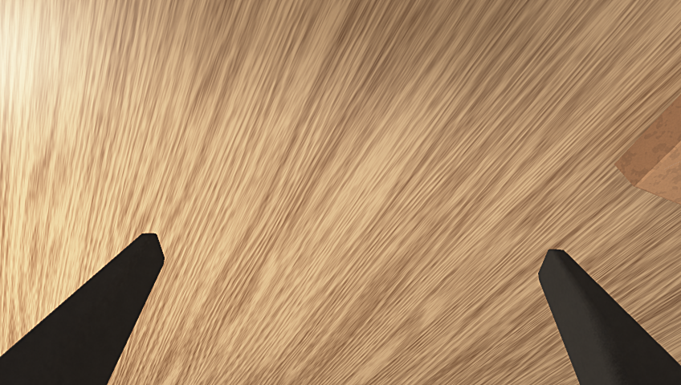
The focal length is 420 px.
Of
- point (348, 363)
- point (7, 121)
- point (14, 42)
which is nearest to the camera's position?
point (14, 42)

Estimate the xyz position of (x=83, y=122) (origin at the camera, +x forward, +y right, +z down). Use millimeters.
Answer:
(208, -127, -35)

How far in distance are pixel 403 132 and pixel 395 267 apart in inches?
3.78

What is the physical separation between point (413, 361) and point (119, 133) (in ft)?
0.854

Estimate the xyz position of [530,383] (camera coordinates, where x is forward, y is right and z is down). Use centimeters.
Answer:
(34.3, 15.5, 15.6)

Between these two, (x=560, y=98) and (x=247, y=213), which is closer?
(x=560, y=98)

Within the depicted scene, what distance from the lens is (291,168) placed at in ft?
0.726

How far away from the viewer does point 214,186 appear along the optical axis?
23.0 cm

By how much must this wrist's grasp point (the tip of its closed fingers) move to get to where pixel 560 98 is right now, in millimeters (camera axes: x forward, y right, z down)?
(91, 99, -58)

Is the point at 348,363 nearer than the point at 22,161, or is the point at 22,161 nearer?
the point at 22,161

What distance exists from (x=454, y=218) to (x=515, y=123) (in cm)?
6.4

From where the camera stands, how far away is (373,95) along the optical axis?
19.6cm

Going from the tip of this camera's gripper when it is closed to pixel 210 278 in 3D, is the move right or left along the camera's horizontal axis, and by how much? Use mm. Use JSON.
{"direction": "left", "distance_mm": 88}

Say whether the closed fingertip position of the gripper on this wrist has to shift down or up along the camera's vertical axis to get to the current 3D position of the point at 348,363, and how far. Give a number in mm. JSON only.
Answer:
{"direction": "down", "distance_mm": 120}

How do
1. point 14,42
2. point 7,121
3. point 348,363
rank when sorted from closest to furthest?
point 14,42, point 7,121, point 348,363

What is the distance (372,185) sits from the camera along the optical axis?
0.744ft

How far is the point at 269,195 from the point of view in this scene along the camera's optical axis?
23.3cm

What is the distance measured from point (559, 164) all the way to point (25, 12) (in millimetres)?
255

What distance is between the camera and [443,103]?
0.197 m

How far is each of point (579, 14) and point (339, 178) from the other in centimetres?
12.9

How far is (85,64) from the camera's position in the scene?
0.190 metres

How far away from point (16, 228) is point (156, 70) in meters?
0.149

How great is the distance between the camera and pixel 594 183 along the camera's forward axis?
22.2 centimetres

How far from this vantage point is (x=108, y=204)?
0.240 m

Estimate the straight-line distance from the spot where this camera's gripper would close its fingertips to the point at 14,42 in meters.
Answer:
0.186

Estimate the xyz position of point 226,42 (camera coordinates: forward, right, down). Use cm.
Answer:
(18.3, -5.0, -6.5)
